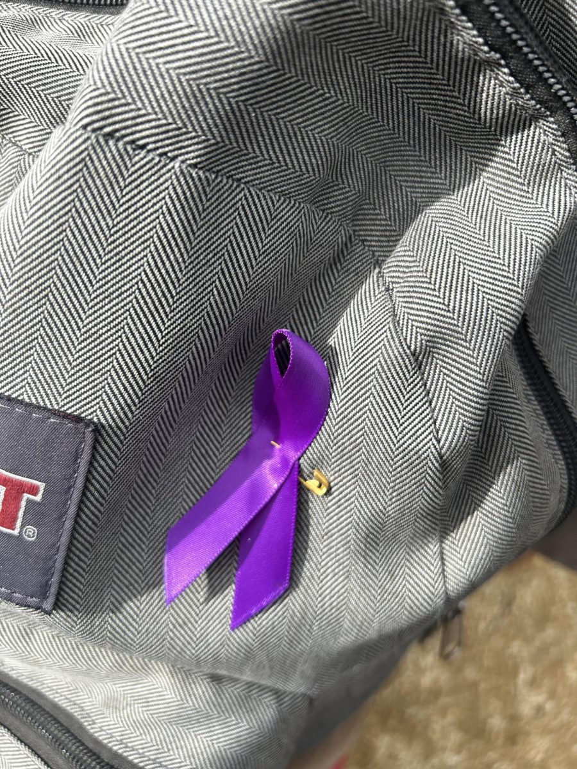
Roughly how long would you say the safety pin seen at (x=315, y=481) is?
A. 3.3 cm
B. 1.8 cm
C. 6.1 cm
B. 1.8 cm
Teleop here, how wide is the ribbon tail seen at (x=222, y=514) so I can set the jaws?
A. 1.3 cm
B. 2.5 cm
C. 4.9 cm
A. 1.3 cm
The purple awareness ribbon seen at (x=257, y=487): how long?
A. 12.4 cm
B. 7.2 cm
B. 7.2 cm
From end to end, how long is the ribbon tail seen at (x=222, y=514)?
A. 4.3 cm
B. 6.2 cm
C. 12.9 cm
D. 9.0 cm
A. 4.3 cm
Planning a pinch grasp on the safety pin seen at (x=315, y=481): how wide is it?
0.5 cm.
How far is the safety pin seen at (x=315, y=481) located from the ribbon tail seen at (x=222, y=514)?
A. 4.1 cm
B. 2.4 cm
B. 2.4 cm
